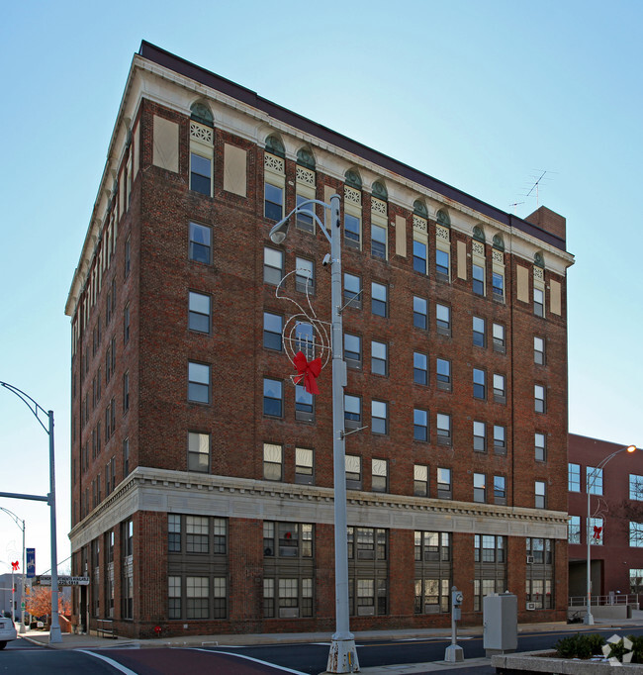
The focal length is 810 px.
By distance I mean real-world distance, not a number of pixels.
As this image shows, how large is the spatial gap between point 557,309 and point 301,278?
2183cm

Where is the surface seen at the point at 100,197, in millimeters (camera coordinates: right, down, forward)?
(-12350, -7819, 45500)

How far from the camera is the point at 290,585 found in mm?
36531

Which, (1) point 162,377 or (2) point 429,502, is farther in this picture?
(2) point 429,502

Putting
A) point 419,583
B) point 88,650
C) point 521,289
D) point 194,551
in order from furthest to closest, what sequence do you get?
1. point 521,289
2. point 419,583
3. point 194,551
4. point 88,650

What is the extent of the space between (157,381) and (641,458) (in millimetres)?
50654

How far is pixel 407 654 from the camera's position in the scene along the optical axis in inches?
926

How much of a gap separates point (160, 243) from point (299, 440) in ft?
36.4

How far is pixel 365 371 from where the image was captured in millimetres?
41688

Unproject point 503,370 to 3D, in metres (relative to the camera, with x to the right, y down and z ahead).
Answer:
(10.96, 2.00, 49.19)

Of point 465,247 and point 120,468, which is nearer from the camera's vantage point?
point 120,468

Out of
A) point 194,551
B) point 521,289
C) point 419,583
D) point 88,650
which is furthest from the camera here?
point 521,289

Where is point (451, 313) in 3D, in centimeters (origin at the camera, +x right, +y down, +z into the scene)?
(750, -140, 4697)

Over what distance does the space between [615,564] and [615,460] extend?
832 centimetres

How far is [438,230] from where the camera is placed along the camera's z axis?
47.3m

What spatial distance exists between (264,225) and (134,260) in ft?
21.7

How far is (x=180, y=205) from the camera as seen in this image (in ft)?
117

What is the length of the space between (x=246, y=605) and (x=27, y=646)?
8761mm

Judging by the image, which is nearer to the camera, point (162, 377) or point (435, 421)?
point (162, 377)

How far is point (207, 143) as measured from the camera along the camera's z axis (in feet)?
122

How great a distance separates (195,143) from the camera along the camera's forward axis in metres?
36.7

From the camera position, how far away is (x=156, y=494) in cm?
3269

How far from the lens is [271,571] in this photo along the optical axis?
36.0m
